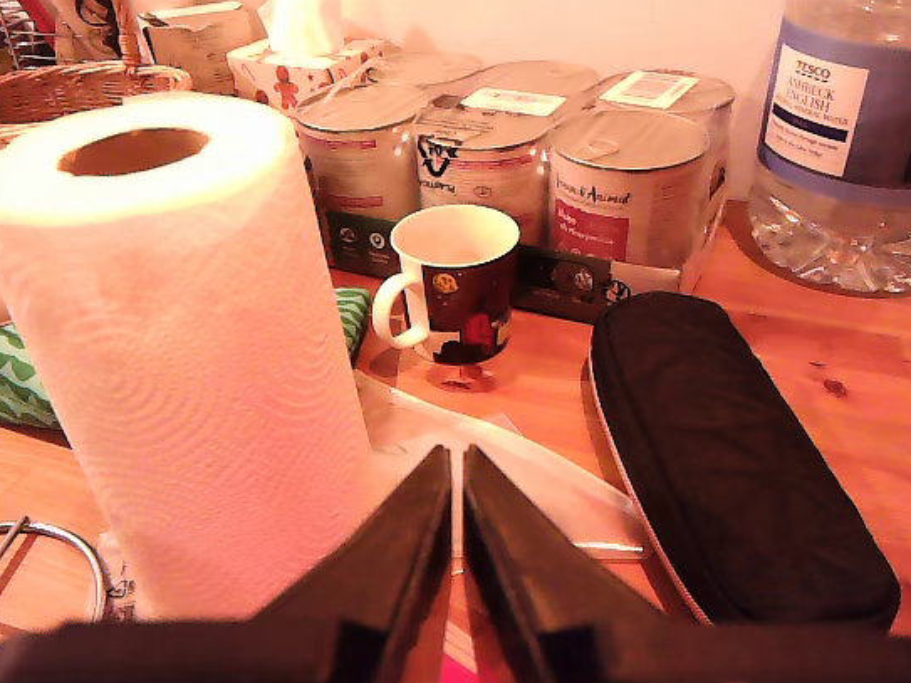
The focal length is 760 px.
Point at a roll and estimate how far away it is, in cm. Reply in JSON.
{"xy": [183, 358], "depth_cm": 24.6}
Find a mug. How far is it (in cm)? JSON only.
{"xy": [450, 281], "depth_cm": 46.1}
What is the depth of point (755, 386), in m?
0.40
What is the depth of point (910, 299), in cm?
54.6
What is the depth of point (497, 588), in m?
0.09
